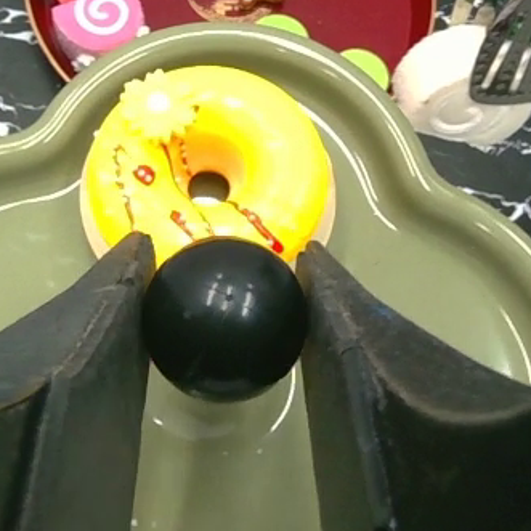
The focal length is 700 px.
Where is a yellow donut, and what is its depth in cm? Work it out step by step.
Pixel: (202, 119)
Opposite edges: (86, 167), (328, 161)
Apparent size = √((328 − 86)² + (167 − 161)²) = 242 px
Real size ≈ 6.2 cm
Distance = focal length × real size ÷ apparent size = 700 × 6.2 ÷ 242 = 17.9 cm
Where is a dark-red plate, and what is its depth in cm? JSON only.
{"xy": [363, 5], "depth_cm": 53.4}
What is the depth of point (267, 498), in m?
0.171
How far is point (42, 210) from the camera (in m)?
0.195
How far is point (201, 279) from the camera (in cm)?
11.8
